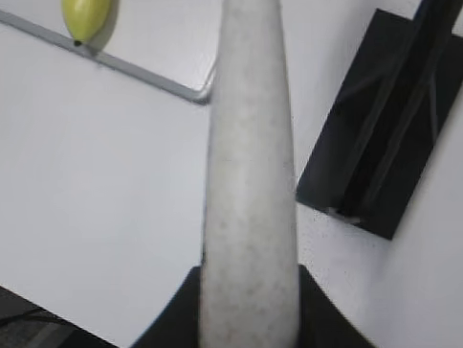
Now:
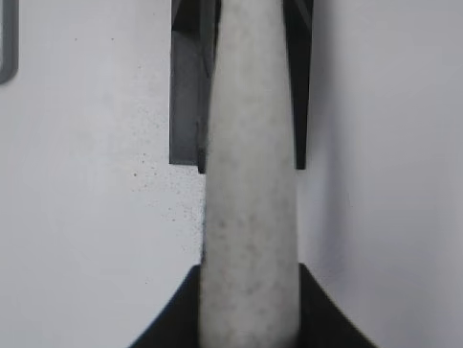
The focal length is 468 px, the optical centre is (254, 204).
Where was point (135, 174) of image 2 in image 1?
hidden
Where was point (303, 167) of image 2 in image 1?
[391, 238]
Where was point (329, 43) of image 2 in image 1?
[444, 154]
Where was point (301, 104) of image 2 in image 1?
[407, 190]
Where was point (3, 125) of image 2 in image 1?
[190, 131]
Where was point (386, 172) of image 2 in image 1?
[458, 267]
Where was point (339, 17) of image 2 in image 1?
[459, 138]
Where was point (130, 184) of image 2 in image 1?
hidden
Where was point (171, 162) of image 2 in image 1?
[293, 198]
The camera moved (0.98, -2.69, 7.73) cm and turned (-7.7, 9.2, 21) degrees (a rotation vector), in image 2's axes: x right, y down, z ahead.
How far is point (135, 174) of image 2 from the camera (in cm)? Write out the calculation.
Same point in image 1: hidden, so can't triangulate
Estimated depth: about 27.6 cm
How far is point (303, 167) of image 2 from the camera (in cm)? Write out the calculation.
Same point in image 1: (391, 238)
Lens distortion: small
Without the rotation = (391, 238) rotated by (7.7, -9.2, -21) degrees = (306, 140)
Parallax in y = 140 - 167 = -27 px
Pixels from centre = 140 - 204 = -64 px
Depth = (focal length * move down - pixels from centre * move ahead) / parallax = (468 * (-2.69) - (-64) * 7.73) / (-27) = (-1258.92 - (-494.72)) / (-27) = -764.2 / (-27) = 28.3 cm
